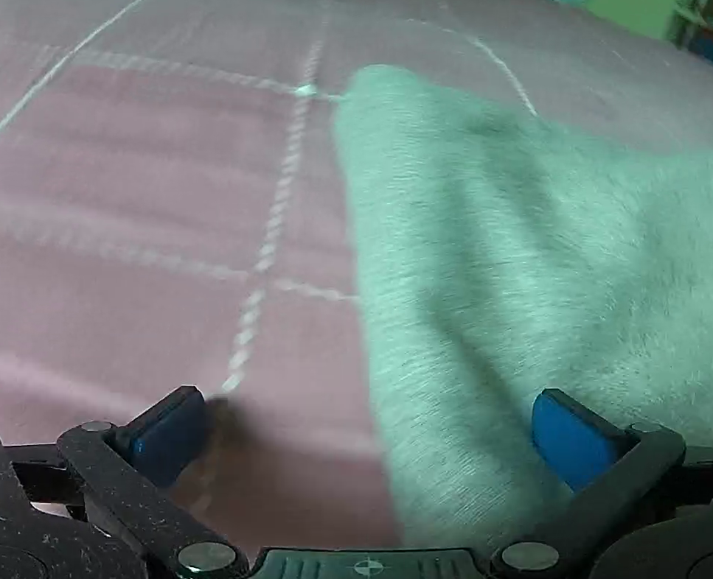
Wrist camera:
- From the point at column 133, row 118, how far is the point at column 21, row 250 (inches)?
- Approximately 5.3 inches
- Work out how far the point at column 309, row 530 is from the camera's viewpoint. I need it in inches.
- Approximately 6.0 inches
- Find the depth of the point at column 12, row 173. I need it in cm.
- Approximately 25.2 centimeters
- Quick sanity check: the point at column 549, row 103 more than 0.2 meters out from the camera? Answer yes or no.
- Yes
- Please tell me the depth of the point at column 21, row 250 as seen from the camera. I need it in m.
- Approximately 0.217 meters
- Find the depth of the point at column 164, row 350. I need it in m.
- Approximately 0.200 meters
